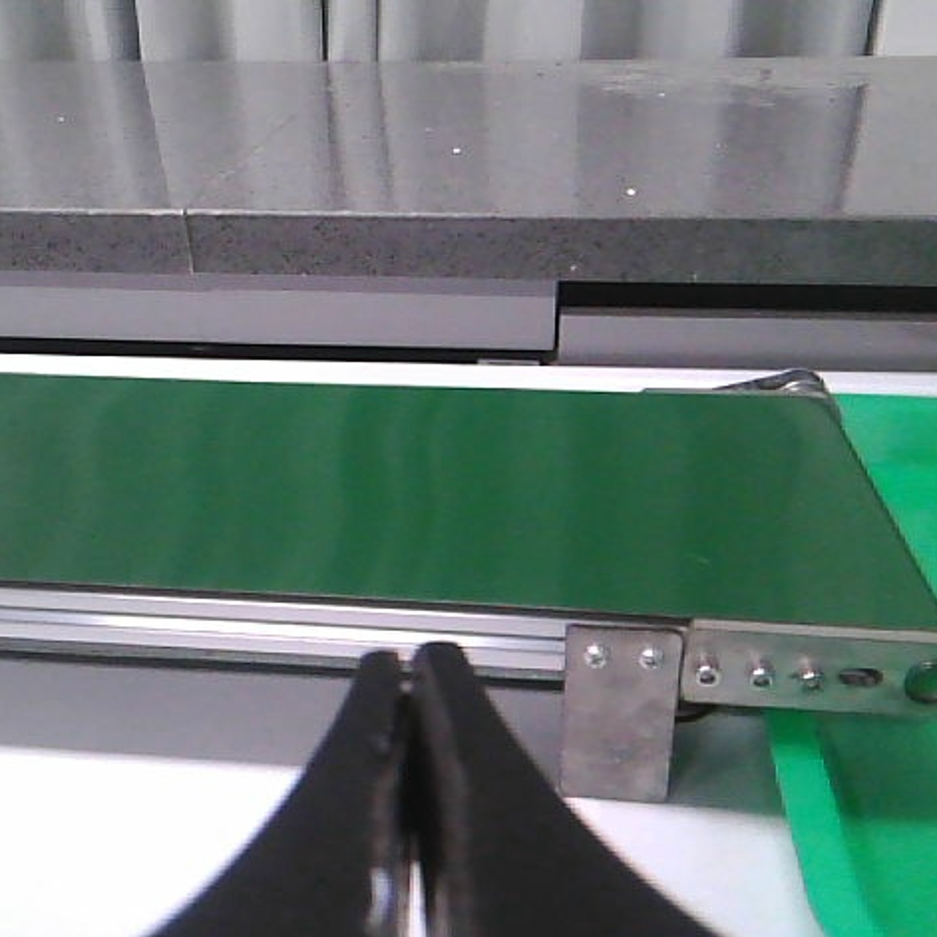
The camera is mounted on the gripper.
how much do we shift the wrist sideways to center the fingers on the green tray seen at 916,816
Right: 153 millimeters.
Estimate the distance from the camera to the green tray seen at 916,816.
303 millimeters.
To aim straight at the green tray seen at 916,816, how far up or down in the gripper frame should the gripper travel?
Down: 139 millimeters.
